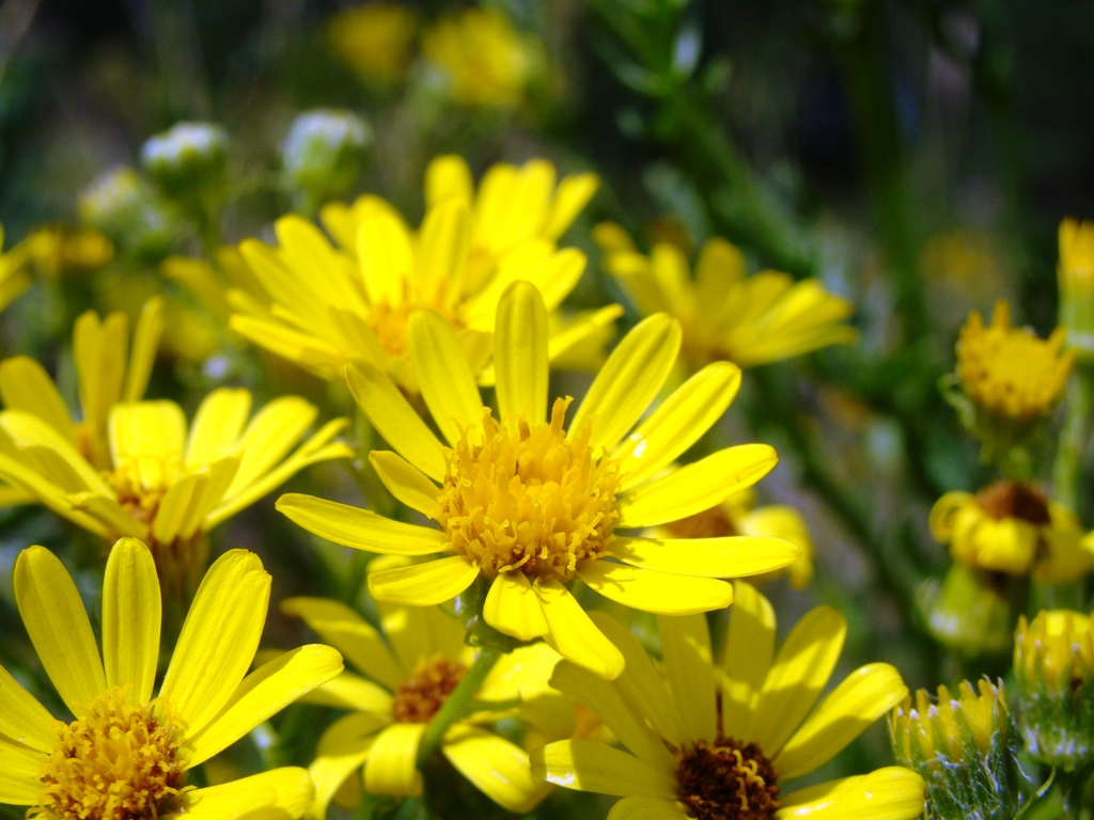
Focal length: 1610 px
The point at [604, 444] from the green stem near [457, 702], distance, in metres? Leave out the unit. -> 0.016
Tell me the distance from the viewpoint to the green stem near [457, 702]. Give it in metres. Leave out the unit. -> 0.075
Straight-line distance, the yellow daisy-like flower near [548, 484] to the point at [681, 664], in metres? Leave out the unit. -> 0.011
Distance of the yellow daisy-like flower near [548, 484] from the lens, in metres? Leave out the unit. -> 0.078
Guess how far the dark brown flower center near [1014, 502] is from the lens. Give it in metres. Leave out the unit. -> 0.090
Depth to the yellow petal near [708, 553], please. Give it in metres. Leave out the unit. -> 0.076
